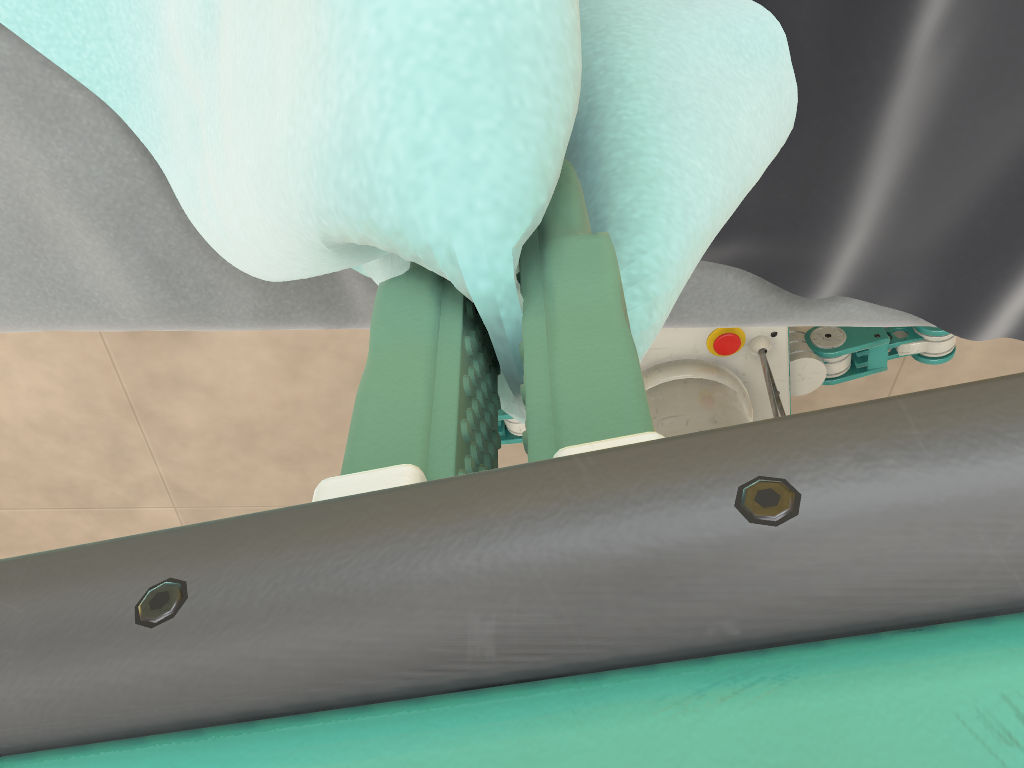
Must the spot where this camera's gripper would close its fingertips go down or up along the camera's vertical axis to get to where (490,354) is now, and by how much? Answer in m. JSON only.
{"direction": "down", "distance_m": 0.027}

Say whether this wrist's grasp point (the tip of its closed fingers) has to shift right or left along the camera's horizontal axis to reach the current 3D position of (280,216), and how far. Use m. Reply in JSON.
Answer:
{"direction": "left", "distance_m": 0.043}

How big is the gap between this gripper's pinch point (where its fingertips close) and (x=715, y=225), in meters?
0.055

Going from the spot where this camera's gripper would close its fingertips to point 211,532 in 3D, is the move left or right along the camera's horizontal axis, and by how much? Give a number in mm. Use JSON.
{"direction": "left", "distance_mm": 26}

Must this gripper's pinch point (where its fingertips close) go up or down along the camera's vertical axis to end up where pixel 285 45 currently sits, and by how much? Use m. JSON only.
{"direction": "up", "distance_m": 0.029}

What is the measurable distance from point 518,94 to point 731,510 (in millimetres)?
73

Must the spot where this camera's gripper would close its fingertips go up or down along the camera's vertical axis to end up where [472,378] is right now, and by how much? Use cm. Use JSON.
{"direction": "down", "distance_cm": 3.1}

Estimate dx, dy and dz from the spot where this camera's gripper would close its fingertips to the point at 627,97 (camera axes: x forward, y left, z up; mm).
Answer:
(37, -28, 36)

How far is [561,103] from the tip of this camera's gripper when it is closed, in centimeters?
3.5

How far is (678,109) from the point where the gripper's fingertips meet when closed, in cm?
6.5

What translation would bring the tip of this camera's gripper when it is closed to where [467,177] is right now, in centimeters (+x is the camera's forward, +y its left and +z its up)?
(-4.5, 0.5, -0.4)

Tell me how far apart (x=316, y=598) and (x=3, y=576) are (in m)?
0.034

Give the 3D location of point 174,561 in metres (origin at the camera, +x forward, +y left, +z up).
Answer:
(0.070, 0.030, -0.016)

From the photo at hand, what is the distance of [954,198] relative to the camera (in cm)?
33.8

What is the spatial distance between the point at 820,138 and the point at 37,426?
150.2 centimetres

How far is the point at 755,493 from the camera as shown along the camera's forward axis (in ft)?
0.197

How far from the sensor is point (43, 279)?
1.172ft

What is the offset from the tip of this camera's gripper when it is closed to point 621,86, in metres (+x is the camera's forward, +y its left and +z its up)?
(0.041, -0.027, 0.040)

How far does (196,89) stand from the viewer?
0.246 meters

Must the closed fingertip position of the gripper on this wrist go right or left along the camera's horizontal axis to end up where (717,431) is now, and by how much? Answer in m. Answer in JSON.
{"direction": "right", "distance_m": 0.018}
